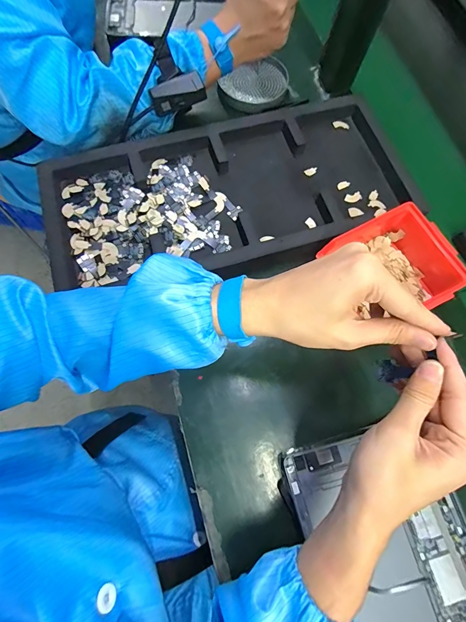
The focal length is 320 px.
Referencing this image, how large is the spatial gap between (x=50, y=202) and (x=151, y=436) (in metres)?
0.358

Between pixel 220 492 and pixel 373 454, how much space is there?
0.598 ft

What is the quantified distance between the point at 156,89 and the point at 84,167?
5.47 inches

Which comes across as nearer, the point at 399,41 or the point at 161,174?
the point at 161,174

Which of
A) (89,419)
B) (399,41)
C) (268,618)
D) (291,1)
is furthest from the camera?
(399,41)

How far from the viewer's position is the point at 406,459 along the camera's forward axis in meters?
0.226

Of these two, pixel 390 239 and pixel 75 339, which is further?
pixel 390 239

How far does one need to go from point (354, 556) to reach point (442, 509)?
17.1 cm

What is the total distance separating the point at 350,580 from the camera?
0.752 feet

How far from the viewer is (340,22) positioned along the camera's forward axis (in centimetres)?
44.2

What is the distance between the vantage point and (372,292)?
21.8 cm

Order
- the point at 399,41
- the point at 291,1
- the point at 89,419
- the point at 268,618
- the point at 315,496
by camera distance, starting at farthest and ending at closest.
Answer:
the point at 399,41 → the point at 89,419 → the point at 291,1 → the point at 315,496 → the point at 268,618

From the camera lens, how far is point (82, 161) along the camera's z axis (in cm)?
43.3

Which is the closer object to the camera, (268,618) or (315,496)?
(268,618)

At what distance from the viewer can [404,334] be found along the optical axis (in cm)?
24.0

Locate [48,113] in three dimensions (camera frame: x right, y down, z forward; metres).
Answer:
(-0.232, -0.248, 0.405)

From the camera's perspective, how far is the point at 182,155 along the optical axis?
0.461 m

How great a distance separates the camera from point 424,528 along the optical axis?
12.92 inches

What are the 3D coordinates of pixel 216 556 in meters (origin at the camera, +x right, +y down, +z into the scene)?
(-0.017, 0.247, 0.323)

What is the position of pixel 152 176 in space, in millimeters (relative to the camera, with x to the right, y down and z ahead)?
(-111, -186, 443)

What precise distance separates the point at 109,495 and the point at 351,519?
251 millimetres

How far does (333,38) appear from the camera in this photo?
46.0cm

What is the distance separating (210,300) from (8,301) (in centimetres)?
17.8
